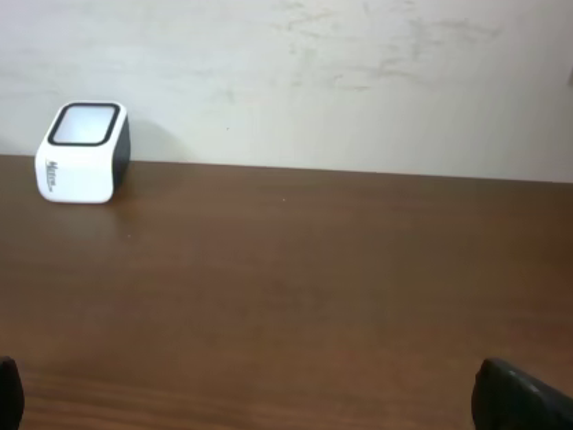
| d(point (x=10, y=195), point (x=188, y=419)) (centimeters) | 40 |
| sensor-to-point (x=151, y=3) distance (centimeters) | 53 |
| range point (x=135, y=91) to point (x=415, y=217) (centimeters) | 39 |
| depth of point (x=529, y=43) (centimeters) | 55 |
| point (x=188, y=419) vs point (x=54, y=254) nearer | point (x=188, y=419) |
| sensor-to-point (x=415, y=217) distance (centimeters) | 53 |
| depth reading for point (x=10, y=195) (centimeters) | 51 |
